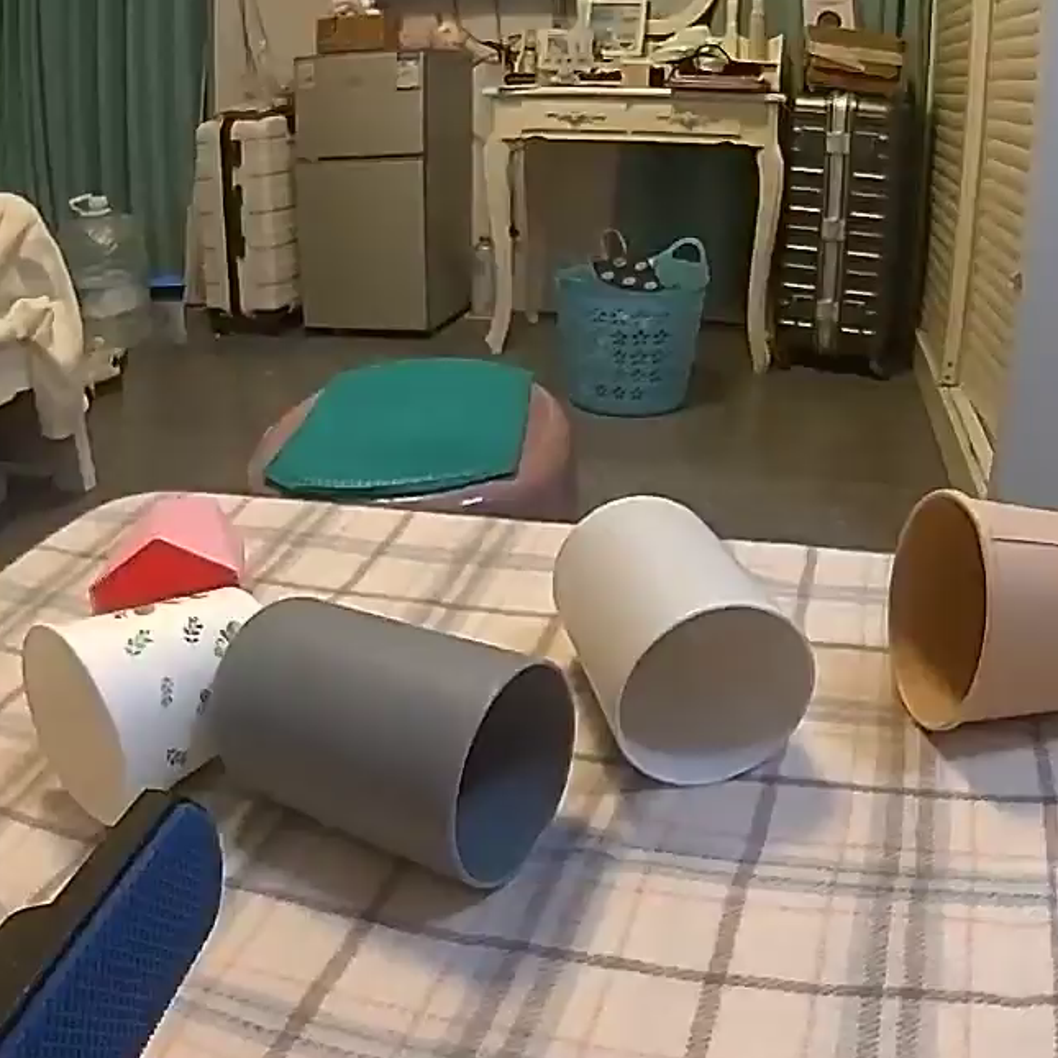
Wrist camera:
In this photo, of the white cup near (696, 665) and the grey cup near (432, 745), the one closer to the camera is the grey cup.
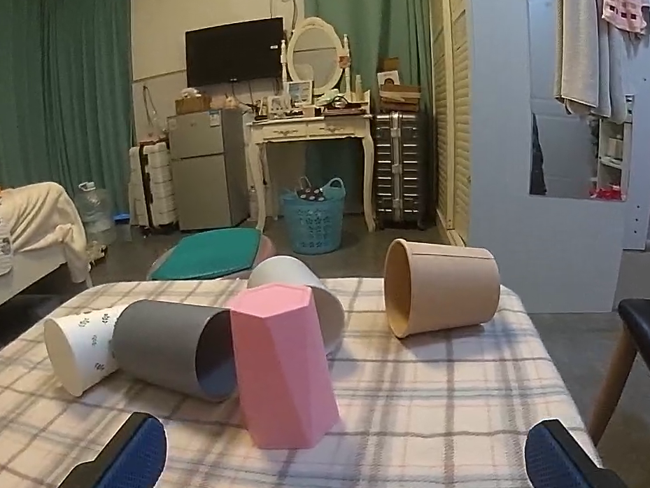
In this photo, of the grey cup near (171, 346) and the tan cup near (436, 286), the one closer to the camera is the grey cup.
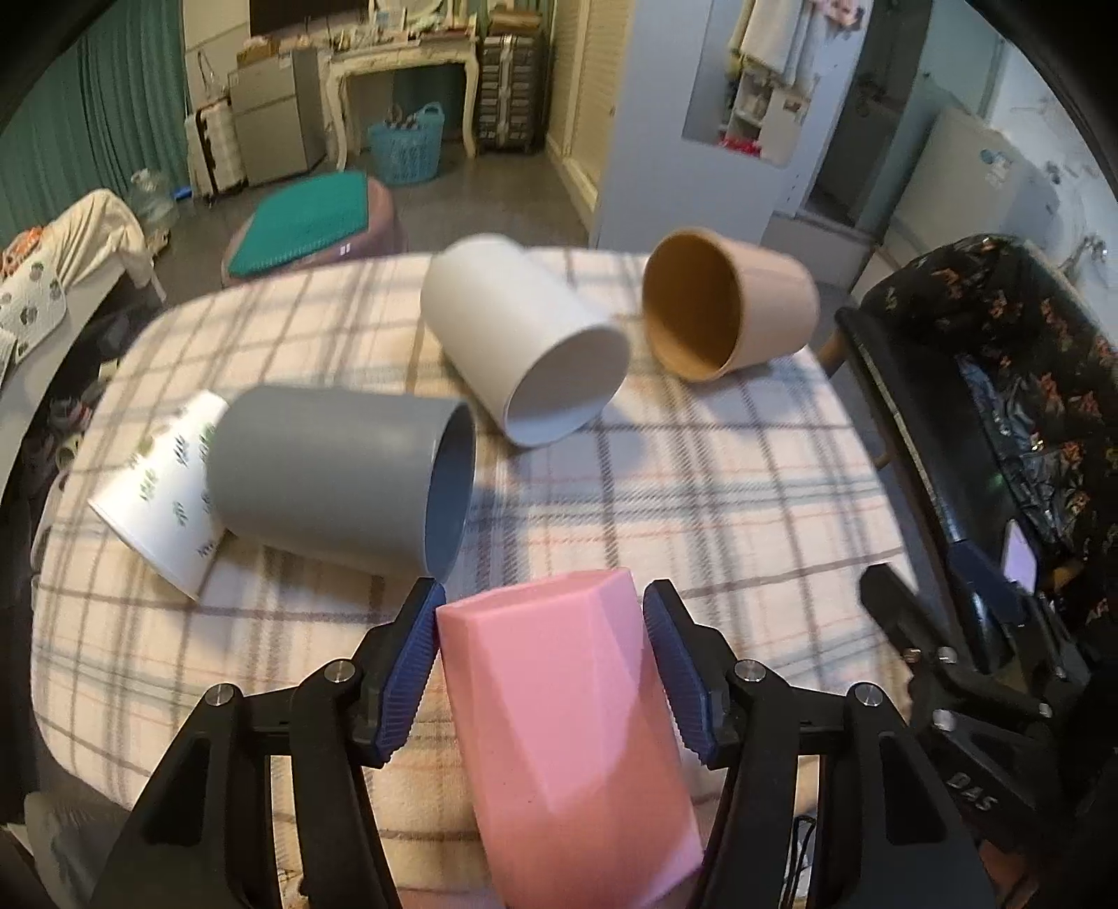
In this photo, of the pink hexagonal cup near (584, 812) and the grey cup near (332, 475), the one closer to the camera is the pink hexagonal cup.
